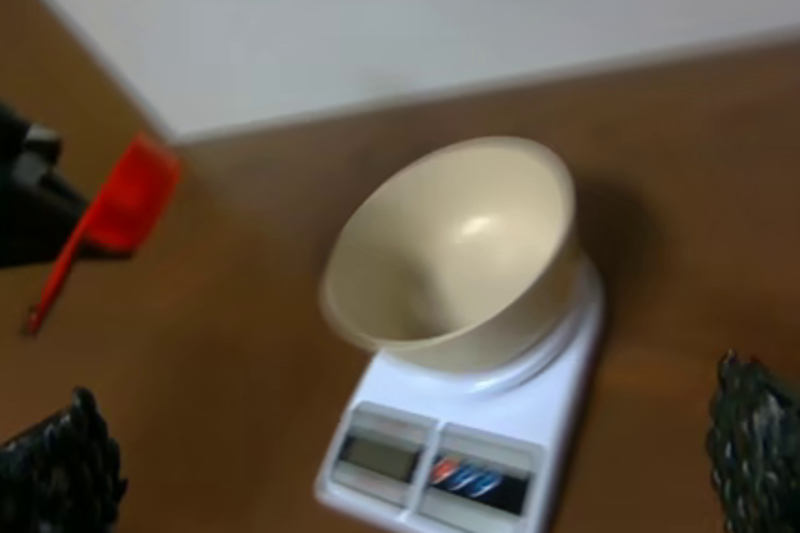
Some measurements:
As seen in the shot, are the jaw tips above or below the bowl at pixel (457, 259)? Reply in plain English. In the shot, the jaw tips are below the bowl at pixel (457, 259).
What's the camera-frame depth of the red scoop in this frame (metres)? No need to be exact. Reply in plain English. I'd estimate 0.32 m.
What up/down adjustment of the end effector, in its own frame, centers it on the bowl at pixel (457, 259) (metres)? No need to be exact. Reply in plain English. The gripper's vertical error to the bowl at pixel (457, 259), expressed in its own frame, is 0.14 m down.
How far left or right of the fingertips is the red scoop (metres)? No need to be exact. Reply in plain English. Approximately 0.14 m left.
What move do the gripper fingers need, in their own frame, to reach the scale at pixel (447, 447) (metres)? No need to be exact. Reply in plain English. Roughly 0.03 m right, 0.21 m down and 0.21 m forward.
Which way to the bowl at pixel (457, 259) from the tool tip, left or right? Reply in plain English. Right, that's it.
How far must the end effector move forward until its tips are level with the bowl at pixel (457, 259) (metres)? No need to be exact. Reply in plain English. About 0.32 m.
